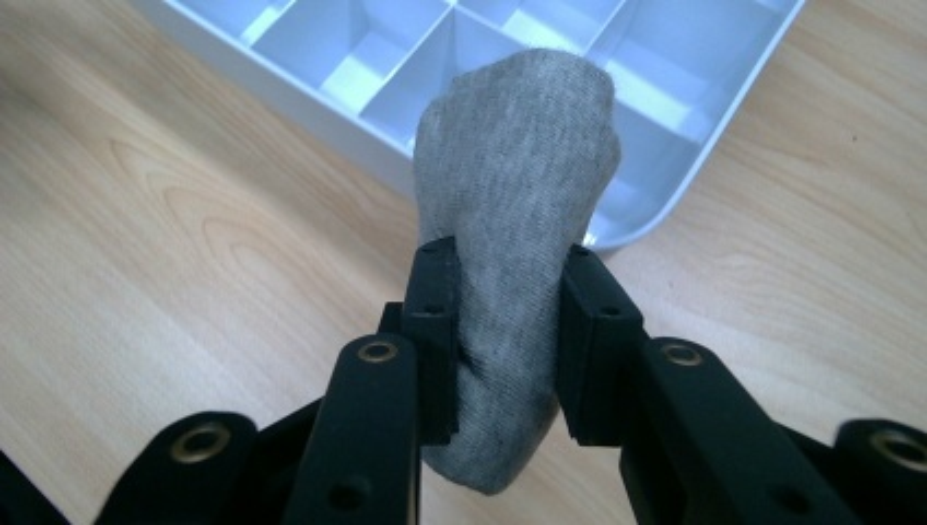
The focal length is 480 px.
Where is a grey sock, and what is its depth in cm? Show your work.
Pixel: (517, 143)
Edge pixels: (438, 472), (541, 51)
Apparent size = √((541 - 438)² + (472 - 51)²) = 433 px
Real size ≈ 8.0 cm
Depth = focal length × real size / apparent size = 480 × 8.0 / 433 = 8.9 cm
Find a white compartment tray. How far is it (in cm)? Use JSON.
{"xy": [348, 62], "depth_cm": 26.9}
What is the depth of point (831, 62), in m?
0.264
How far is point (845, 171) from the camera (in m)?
0.247
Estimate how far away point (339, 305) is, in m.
0.235
